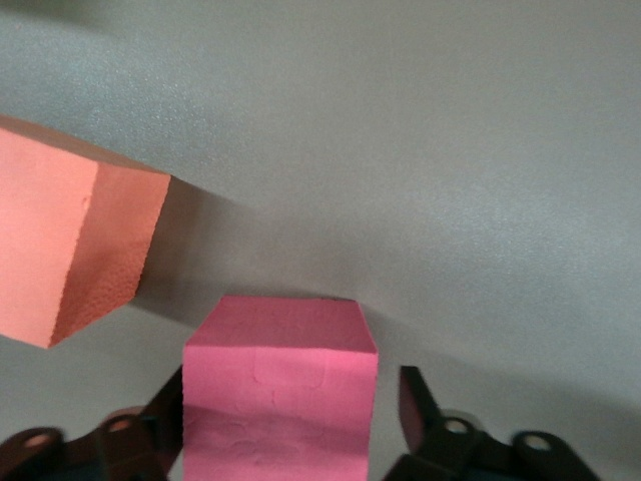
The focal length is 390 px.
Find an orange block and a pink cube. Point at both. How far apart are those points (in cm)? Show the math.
Orange block: pixel (81, 205), depth ≈ 11.3 cm
Pink cube: pixel (278, 371), depth ≈ 12.0 cm
Difference in the image plane ≈ 7.6 cm
Depth difference = 12.0 − 11.3 = 0.7 cm
Distance = √(difference in the image plane² + depth difference²) = √(7.6² + 0.7²) = 7.6 cm
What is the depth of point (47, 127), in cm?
16.3
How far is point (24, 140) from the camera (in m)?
0.109
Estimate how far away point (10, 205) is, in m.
0.111
